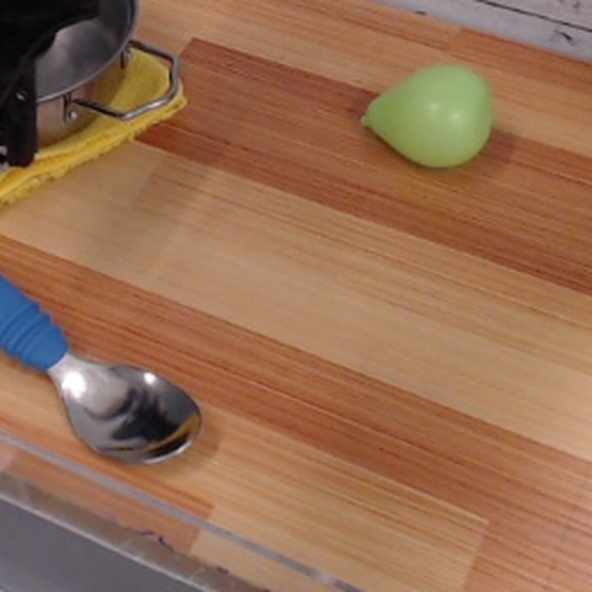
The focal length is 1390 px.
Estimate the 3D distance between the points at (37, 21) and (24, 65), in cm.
1.6
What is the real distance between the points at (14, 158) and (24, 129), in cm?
2.5
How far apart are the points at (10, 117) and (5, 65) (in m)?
0.031
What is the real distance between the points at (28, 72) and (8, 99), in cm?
1.0
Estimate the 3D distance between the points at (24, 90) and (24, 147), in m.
0.035
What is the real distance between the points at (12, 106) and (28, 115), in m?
0.006
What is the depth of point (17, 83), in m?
0.418
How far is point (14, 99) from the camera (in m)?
0.423
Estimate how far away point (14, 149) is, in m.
0.452
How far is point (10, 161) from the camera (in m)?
0.455
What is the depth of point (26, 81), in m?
0.418
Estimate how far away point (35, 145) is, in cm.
44.2
